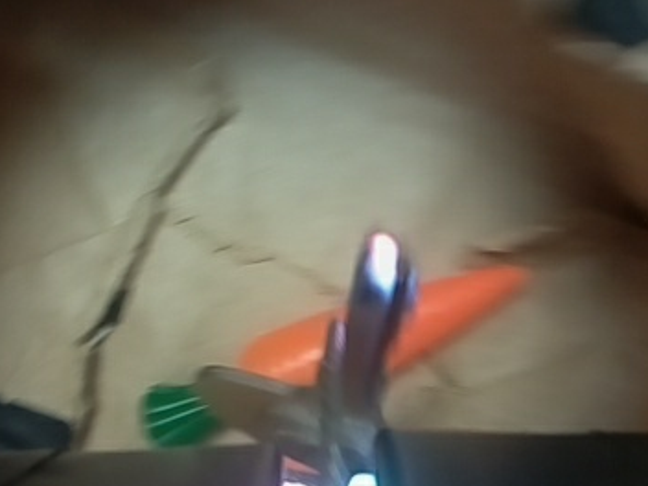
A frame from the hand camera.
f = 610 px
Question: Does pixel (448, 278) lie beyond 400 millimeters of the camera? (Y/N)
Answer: N

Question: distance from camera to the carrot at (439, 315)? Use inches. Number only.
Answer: 7.5

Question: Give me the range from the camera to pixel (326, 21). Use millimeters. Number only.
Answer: 202

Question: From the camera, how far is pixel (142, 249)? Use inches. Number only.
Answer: 8.0

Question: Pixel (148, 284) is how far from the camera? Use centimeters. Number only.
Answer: 20.2

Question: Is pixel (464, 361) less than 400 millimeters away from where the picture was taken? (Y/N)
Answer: Y

